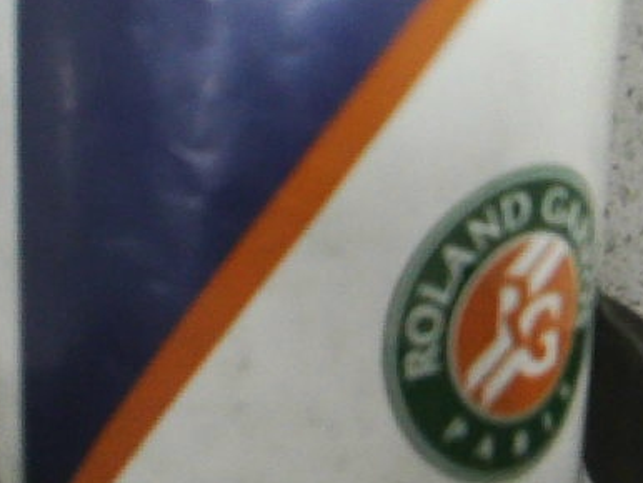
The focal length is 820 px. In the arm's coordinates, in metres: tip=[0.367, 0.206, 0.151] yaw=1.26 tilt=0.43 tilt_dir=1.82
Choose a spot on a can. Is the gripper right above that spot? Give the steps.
Can: pixel (302, 4)
Going straight down, the gripper lands at: (308, 369)
Error right in the image ≈ -0.018 m
Error up in the image ≈ 0.049 m
Image right, in the arm's axes = (cos(yaw), sin(yaw)) = (cos(1.26), sin(1.26)) = (0.306, 0.952)
Image up, in the arm's axes = (-sin(yaw), cos(yaw)) = (-0.952, 0.306)
Move = error right × image right + error up × image up = -0.018 × (0.306, 0.952) + 0.049 × (-0.952, 0.306) = (-0.052, -0.002) m
Target = tip + move = (0.367, 0.206) + (-0.052, -0.002) = (0.315, 0.204) m
Distance to move = √((-0.052)² + (-0.002)²) = 0.052 m
Lined up (within 0.02 m)? 0.052 ≥ 0.02, so no
